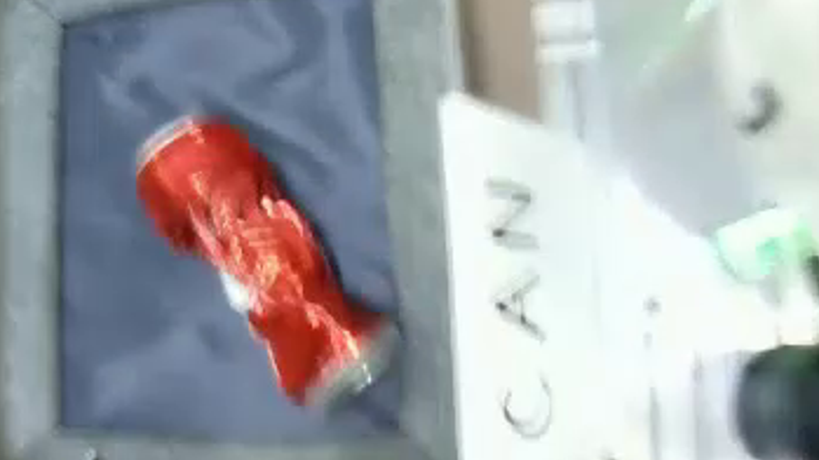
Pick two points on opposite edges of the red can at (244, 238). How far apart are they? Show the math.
Real span ≈ 13.2 cm
Edge pixels: (165, 134), (360, 389)
Span in the image = √((360 - 165)² + (389 - 134)²) = 321 px
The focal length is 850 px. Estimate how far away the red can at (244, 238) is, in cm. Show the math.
Distance = focal length · real span / span in the image = 850 · 13.2 / 321 = 35.0 cm
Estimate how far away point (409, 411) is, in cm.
35.4
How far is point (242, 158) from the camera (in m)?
0.348
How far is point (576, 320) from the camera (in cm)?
30.7
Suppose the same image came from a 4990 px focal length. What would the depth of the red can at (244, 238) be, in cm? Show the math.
Distance = focal length · real span / span in the image = 4990 · 13.2 / 321 = 205.2 cm
